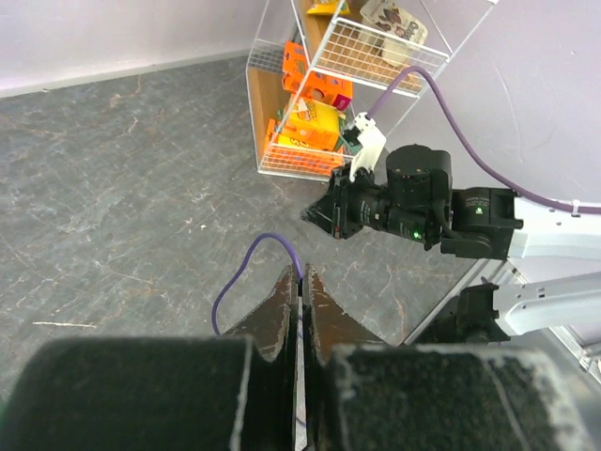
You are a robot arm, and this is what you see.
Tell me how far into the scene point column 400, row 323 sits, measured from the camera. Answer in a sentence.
Measured from the camera, point column 400, row 323 is 64.8 centimetres away.

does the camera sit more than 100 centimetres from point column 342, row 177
no

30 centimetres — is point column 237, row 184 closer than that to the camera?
no

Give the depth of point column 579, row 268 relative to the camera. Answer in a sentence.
Point column 579, row 268 appears at a camera distance of 74.3 centimetres.

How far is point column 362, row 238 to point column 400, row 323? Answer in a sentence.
The distance from point column 362, row 238 to point column 400, row 323 is 17.4 centimetres.

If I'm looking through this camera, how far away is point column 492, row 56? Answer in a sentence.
In this image, the depth of point column 492, row 56 is roughly 67.8 centimetres.

